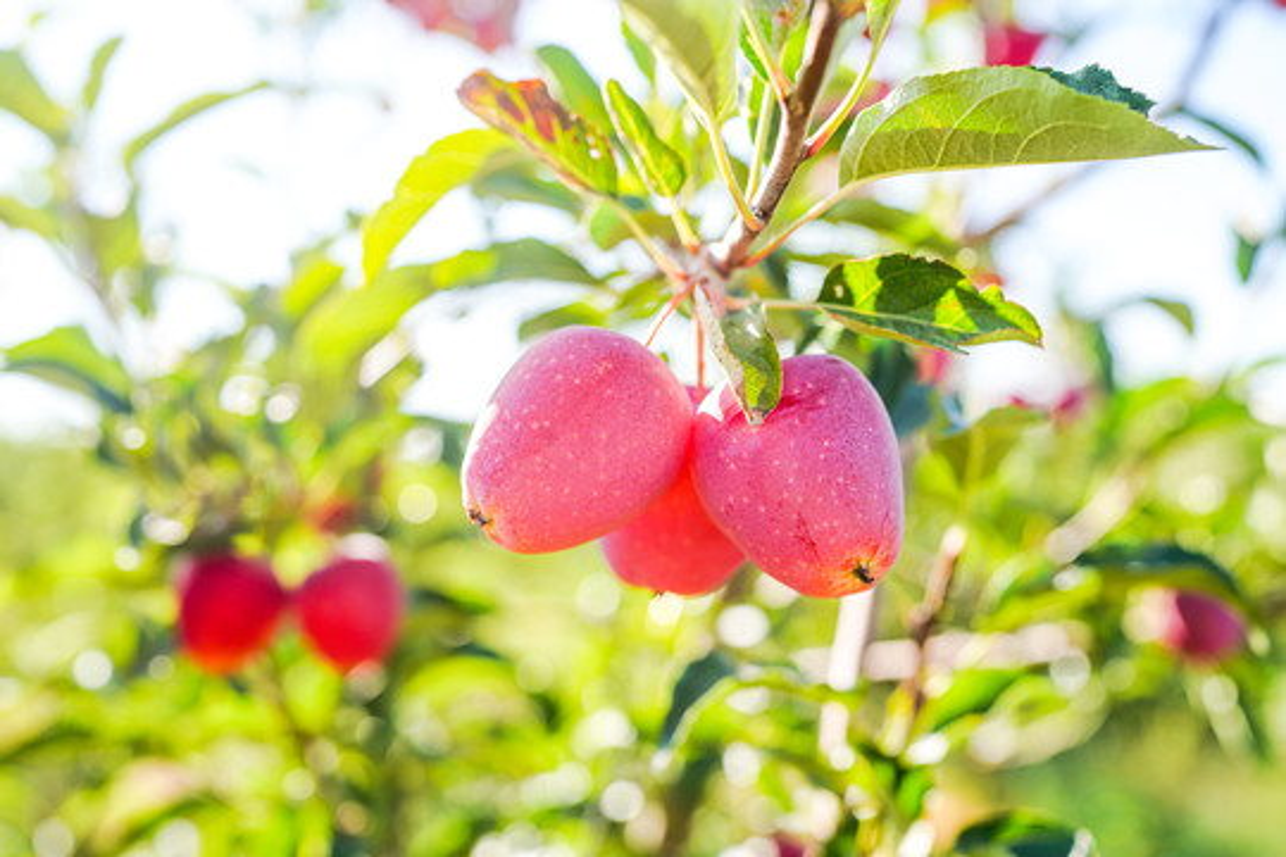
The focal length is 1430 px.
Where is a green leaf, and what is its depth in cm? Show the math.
Position in the image: (994, 124)
Opposite edges: (851, 129), (1199, 144)
Span in the image = √((1199 - 851)² + (144 - 129)²) = 348 px
True span ≈ 7.0 cm
Distance from the camera = focal length · true span / span in the image = 1430 · 7.0 / 348 = 28.8 cm
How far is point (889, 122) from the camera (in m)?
0.297
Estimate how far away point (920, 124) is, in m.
0.296
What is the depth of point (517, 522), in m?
0.309
